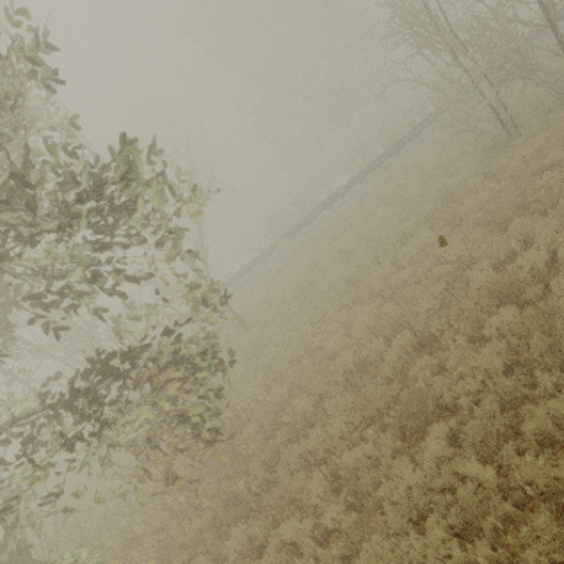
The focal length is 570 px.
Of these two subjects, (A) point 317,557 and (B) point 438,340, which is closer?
(A) point 317,557

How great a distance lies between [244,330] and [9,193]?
46.3 feet

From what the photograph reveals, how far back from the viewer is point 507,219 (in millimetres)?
11322

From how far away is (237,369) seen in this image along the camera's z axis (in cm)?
1603

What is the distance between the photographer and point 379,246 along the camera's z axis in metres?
15.8

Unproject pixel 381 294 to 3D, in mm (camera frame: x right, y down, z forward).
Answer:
(2393, 371, 13509)

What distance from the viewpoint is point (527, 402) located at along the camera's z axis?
6.92 m

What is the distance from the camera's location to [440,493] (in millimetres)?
5985

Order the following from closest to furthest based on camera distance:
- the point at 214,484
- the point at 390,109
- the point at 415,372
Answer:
the point at 415,372 < the point at 214,484 < the point at 390,109

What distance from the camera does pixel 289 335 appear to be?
51.7 feet

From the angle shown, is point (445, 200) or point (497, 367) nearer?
point (497, 367)

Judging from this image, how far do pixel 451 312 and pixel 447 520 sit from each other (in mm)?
4317

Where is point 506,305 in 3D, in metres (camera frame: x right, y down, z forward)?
(3.51, 0.40, 8.79)

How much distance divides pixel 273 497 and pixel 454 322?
13.1 ft

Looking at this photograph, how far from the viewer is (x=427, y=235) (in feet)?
46.1

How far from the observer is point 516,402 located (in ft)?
22.9

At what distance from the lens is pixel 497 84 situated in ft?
47.9

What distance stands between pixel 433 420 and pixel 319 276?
11.2 meters

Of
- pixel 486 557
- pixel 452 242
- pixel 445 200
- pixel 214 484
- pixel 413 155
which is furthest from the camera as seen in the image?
pixel 413 155

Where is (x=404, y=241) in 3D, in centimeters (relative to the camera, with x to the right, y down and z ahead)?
(318, -96, 1475)

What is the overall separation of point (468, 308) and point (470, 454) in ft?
10.7

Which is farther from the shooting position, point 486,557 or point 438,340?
point 438,340
